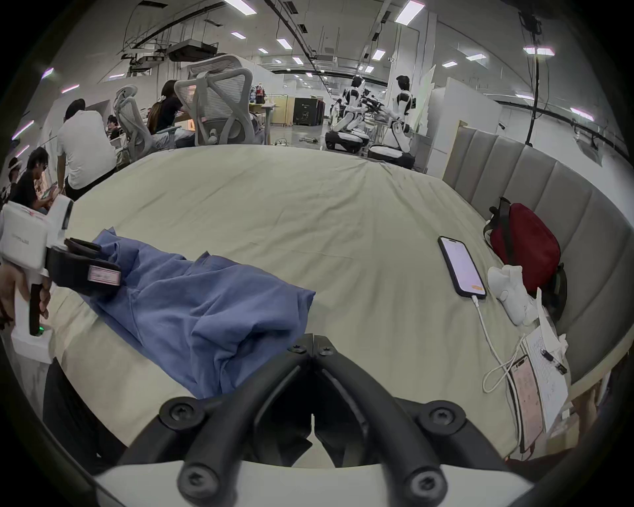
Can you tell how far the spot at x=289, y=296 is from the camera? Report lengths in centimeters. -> 16.7 centimeters, roughly.
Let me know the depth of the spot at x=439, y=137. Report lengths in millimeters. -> Looks like 2007 millimeters.
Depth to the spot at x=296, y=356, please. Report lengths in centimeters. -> Somewhere near 7.9 centimeters.
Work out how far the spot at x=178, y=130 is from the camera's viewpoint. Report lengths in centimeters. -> 113.4 centimeters or so.
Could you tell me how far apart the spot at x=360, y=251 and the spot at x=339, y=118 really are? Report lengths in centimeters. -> Just about 387.1 centimeters.
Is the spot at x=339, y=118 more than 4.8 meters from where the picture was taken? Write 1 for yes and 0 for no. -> 0
